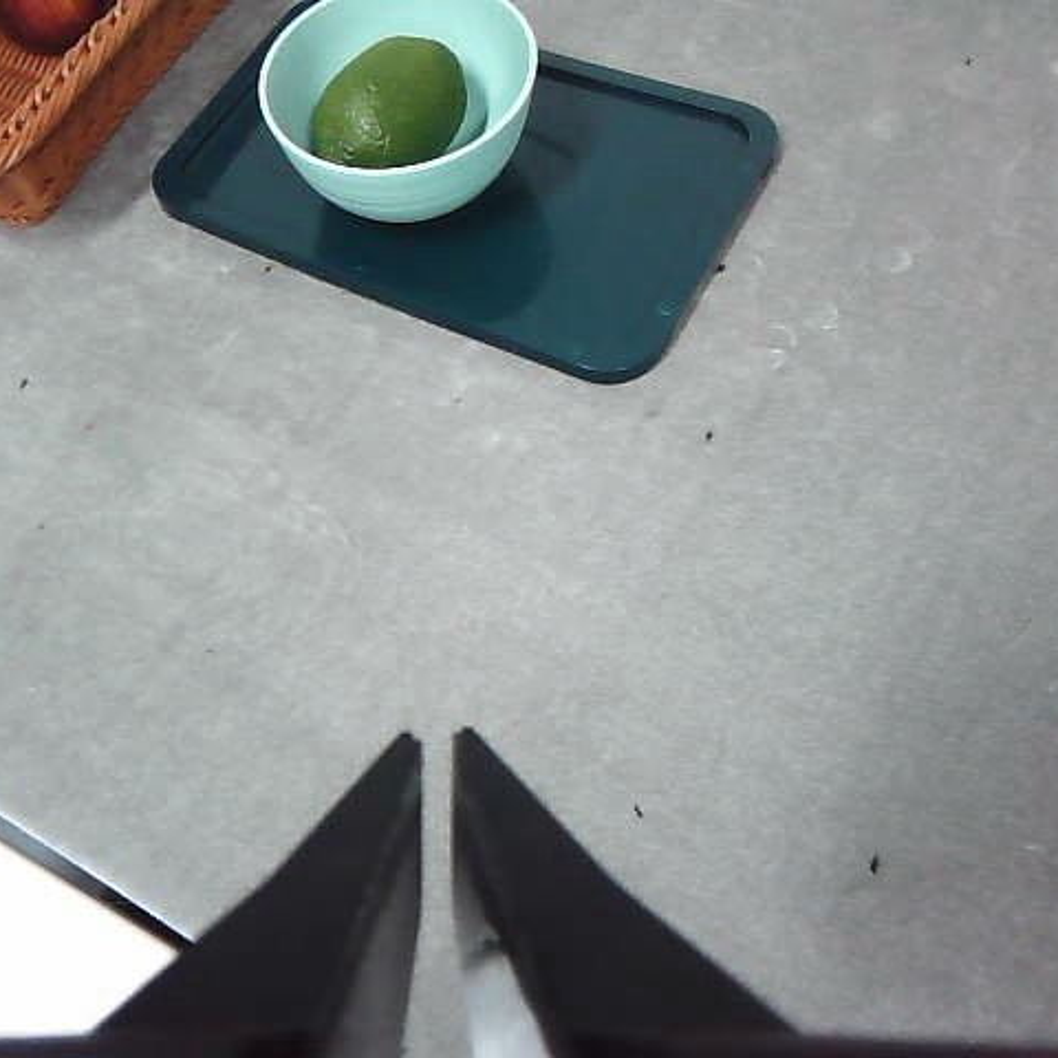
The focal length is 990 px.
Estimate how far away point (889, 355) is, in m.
0.402
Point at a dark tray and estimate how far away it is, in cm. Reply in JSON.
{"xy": [635, 223], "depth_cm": 44.4}
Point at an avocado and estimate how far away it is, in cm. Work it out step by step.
Location: (391, 100)
Edges: (318, 102), (466, 102)
Apparent span = 466 − 318 = 148 px
Real span ≈ 6.4 cm
Distance = focal length × real span ÷ apparent span = 990 × 6.4 ÷ 148 = 42.8 cm
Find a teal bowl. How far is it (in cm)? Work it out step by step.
Location: (490, 137)
Edges: (261, 111), (527, 111)
Apparent span = 527 − 261 = 266 px
Real span ≈ 11.1 cm
Distance = focal length × real span ÷ apparent span = 990 × 11.1 ÷ 266 = 41.3 cm
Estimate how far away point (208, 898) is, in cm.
33.9
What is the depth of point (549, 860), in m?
0.088
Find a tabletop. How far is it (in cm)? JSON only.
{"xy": [369, 552], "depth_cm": 39.1}
